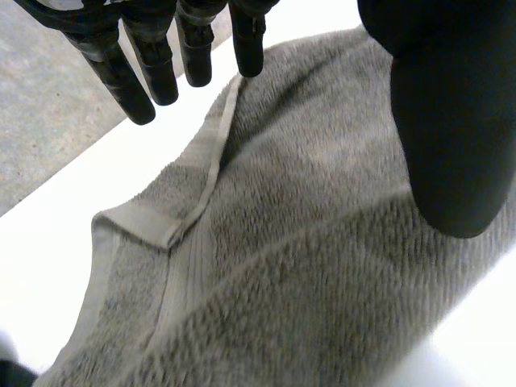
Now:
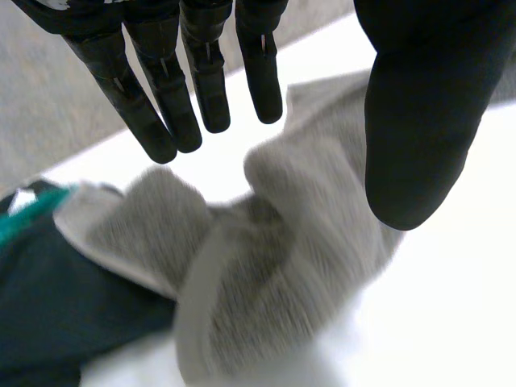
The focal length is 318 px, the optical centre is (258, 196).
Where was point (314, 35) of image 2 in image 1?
[224, 53]
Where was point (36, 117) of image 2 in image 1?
out of view
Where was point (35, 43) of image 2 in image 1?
out of view
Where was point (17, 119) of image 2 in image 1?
out of view
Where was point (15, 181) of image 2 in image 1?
out of view
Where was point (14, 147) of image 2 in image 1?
out of view
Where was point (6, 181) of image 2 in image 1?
out of view
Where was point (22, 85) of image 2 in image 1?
out of view
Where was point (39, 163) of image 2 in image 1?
out of view
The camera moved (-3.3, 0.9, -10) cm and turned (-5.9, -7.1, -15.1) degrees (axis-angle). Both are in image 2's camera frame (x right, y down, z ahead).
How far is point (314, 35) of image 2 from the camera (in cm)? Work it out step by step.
Same point in image 1: (224, 53)
Lens distortion: small
Corrected for the turn = (224, 53) rotated by (5.9, 7.1, 15.1) degrees = (307, 13)
Disparity in y = 13 - 35 = -22 px
Pixels from centre = 13 - 196 = -183 px
Depth = (focal length · move down - pixels from centre · move ahead) / disparity = (318 · 0.9 - (-183) · (-10)) / (-22) = (286.2 - 1830) / (-22) = -1543.8 / (-22) = 70.2 cm
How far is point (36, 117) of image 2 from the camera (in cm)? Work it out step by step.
Same point in image 1: out of view, so can't triangulate
Depth by eye ≈ 55.5 cm
